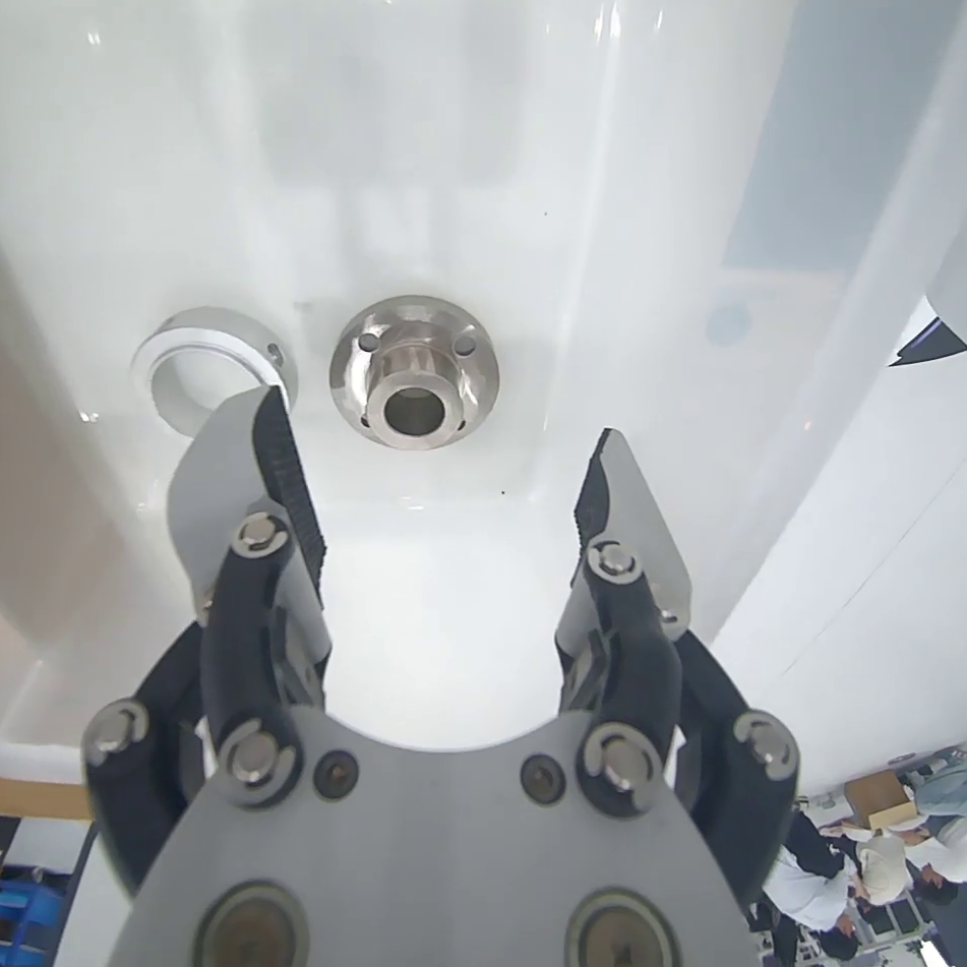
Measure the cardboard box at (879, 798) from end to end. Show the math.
True span ≈ 27.2 cm
Edges: (872, 775), (888, 825)
Span in the image = √((888 - 872)² + (825 - 775)²) = 52 px
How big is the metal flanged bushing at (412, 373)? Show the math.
True span ≈ 5.5 cm
Edges: (329, 373), (498, 373)
Span in the image = 498 - 329 = 169 px
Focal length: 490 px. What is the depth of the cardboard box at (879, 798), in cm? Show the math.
Distance = focal length × true span / span in the image = 490 × 27.2 / 52 = 256.3 cm
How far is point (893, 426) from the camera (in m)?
1.083
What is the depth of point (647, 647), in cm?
7.4
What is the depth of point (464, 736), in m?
0.367
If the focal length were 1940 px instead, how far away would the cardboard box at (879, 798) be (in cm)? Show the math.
Distance = focal length × true span / span in the image = 1940 × 27.2 / 52 = 1014.8 cm
